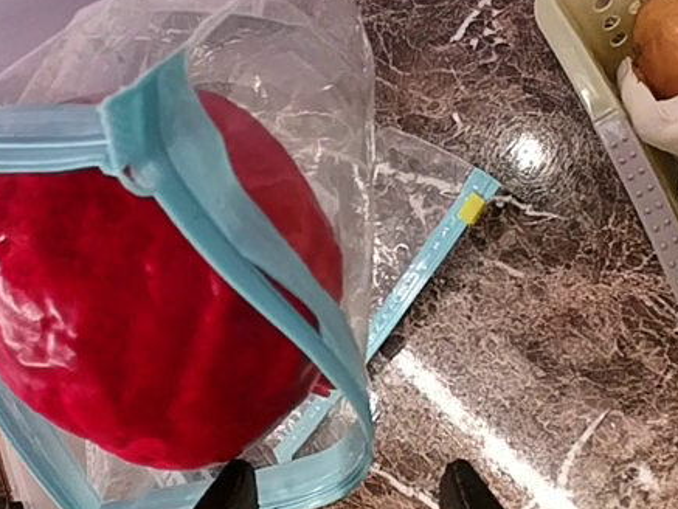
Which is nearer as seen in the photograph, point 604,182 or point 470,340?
point 604,182

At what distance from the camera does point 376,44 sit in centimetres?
34.1

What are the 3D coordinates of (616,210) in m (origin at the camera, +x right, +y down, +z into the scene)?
(0.133, -0.020, 0.231)

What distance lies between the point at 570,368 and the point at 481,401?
0.050 m

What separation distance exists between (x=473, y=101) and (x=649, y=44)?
11.8 cm

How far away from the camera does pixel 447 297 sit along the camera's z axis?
284 mm

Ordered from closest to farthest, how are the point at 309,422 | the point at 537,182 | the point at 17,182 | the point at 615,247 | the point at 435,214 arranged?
the point at 17,182 → the point at 615,247 → the point at 537,182 → the point at 435,214 → the point at 309,422

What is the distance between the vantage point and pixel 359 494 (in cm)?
30.2

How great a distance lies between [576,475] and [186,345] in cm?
21.6

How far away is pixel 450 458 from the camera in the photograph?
0.882 ft

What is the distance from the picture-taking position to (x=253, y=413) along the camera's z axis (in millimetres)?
99

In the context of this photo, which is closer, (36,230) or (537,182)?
(36,230)

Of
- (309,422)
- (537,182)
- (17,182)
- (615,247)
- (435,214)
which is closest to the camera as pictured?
(17,182)

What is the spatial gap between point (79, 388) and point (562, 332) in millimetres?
220

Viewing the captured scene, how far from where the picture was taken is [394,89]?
1.069 ft

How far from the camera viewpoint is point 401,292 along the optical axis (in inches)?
11.16

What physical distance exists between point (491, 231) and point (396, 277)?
6.3cm

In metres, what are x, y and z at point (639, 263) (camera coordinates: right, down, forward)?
(0.140, 0.006, 0.221)

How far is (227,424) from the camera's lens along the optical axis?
96 mm

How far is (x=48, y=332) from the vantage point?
80 millimetres

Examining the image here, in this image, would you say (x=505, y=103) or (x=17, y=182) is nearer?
(x=17, y=182)

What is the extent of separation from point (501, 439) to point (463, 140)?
0.164 metres

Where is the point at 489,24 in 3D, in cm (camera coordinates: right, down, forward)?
(9.0, -13.6, 28.6)
